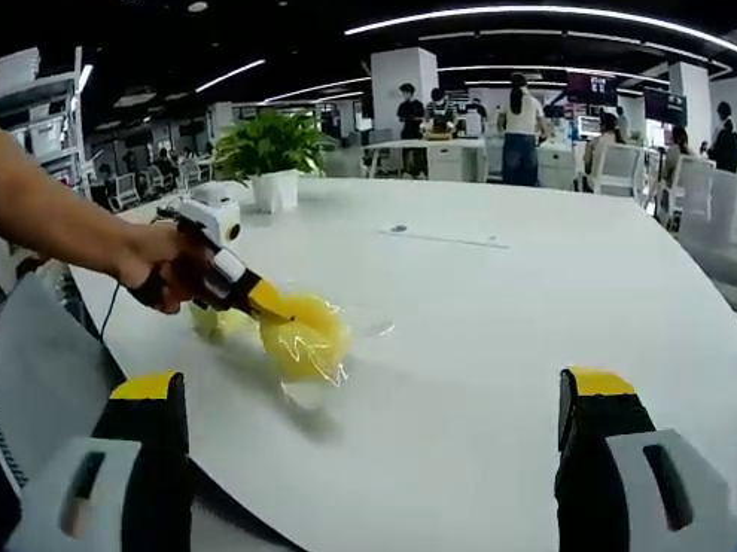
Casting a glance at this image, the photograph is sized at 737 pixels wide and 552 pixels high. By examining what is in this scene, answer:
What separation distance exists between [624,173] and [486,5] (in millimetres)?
2468

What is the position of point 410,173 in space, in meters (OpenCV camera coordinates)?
(0.549, -1.342, 3.947)

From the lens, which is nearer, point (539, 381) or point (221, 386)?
point (539, 381)

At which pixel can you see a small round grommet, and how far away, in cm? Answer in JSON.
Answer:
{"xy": [398, 229], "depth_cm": 71.6}

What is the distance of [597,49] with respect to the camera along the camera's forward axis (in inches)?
117.94

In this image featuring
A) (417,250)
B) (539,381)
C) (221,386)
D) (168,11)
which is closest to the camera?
(539,381)

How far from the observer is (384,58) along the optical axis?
4423mm

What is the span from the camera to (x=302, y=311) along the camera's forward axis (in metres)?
0.30

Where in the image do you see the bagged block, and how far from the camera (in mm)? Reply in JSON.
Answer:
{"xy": [305, 341], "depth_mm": 282}

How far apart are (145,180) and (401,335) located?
5.79 meters

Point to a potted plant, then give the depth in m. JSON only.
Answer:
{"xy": [267, 152], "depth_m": 0.822}

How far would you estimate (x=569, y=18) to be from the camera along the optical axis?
239.8 centimetres

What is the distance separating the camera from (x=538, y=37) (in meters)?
3.31

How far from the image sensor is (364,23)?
123.67 inches

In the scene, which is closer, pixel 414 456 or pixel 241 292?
pixel 414 456

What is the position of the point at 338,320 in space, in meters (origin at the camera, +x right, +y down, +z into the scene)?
(-0.029, 0.043, 0.301)

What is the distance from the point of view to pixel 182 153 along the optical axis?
16.170 ft

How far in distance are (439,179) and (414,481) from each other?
3.24 m

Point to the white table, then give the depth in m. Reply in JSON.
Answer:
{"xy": [490, 334], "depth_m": 0.347}

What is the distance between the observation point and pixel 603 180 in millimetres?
1933

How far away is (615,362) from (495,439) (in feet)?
0.57
